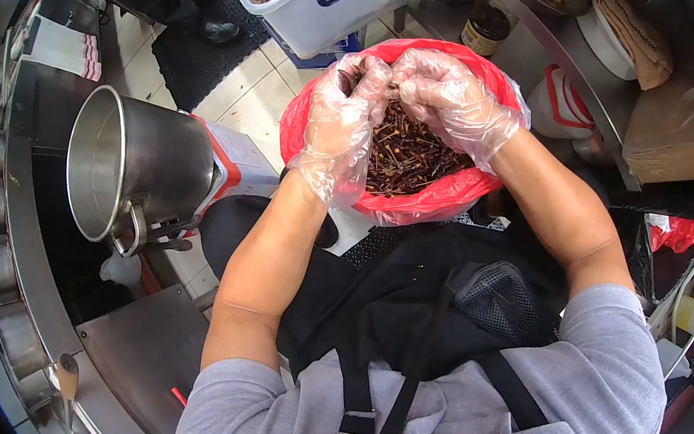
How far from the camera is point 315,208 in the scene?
30.1 centimetres

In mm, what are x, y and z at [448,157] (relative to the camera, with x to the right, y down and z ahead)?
(142, -83, 364)

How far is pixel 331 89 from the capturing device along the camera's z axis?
0.818ft

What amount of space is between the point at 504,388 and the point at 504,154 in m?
0.237

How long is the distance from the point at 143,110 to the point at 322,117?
0.340 metres

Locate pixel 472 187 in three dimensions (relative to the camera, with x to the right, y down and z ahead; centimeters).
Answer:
(16.6, -3.8, 33.8)

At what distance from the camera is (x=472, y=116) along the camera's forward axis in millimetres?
234

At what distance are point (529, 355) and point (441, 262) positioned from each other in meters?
0.252

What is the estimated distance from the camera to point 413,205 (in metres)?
0.355

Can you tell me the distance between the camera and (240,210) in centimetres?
40.2

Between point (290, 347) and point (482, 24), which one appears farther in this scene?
point (482, 24)

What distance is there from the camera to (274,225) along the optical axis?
0.958 feet

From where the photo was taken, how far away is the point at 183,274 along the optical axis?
3.216 ft

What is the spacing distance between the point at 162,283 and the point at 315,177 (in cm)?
108.8

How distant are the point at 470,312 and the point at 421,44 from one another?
13.85 inches

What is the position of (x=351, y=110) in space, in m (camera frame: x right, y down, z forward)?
(0.003, -0.098, 0.242)

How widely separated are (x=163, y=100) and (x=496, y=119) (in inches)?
49.18

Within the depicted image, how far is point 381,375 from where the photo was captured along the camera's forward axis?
25.5 centimetres

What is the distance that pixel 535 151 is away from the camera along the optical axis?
242 mm

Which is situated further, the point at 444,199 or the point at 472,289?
the point at 444,199

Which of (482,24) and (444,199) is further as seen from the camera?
(482,24)
